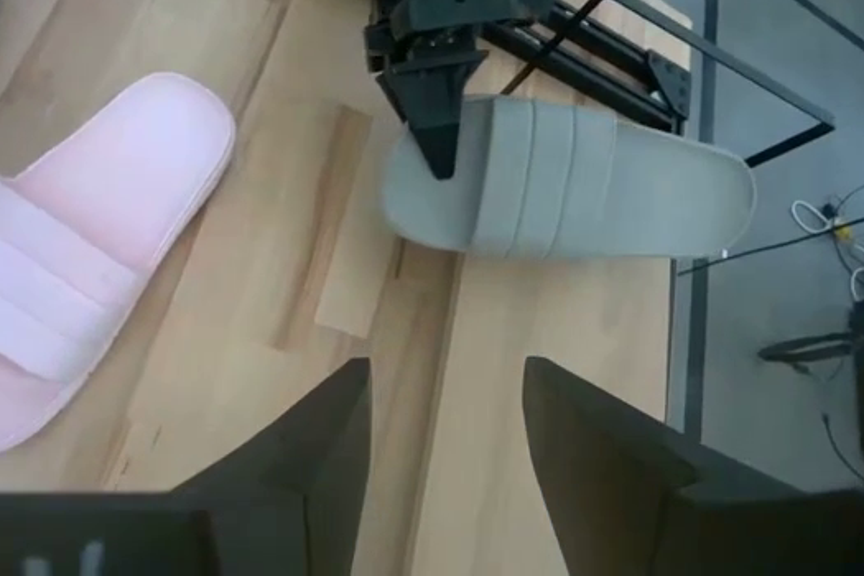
### If the image were flipped left-to-right, on which side of the pale pink slide seen at column 22, row 287 would the grey slide seen at column 578, row 186 be, right or left?
A: right B: left
B

### Someone told to hand over the right one of the pink sole and the grey slide seen at column 578, row 186, as seen in this photo, gives the pink sole. Was that wrong?
A: no B: yes
B

### If a horizontal line swept up the image from its bottom edge, which would it touch first, the pink sole or the pale pink slide seen at column 22, row 287?
A: the pale pink slide B: the pink sole
A

